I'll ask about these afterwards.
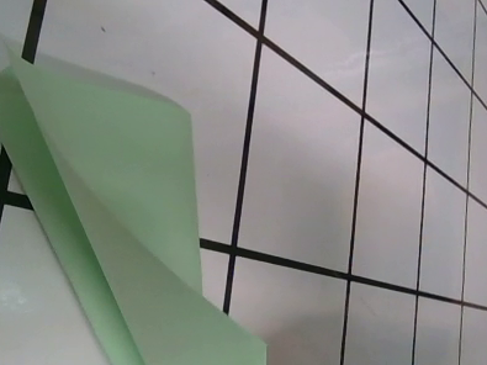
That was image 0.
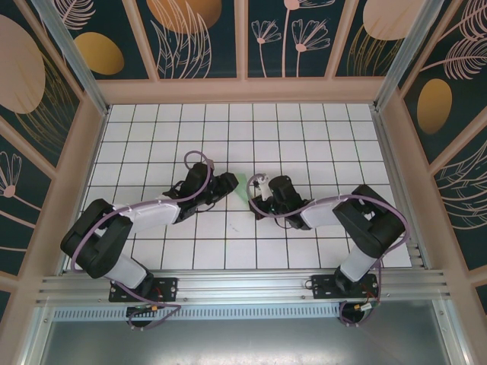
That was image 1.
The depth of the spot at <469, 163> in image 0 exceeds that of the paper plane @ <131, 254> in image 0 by 29cm.
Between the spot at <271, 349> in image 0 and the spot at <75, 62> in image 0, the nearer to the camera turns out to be the spot at <75, 62> in image 0.
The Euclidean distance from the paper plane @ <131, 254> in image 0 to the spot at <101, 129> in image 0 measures 4cm.
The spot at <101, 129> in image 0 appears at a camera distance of 16cm.
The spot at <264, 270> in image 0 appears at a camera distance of 22cm.
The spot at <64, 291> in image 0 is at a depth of 15cm.
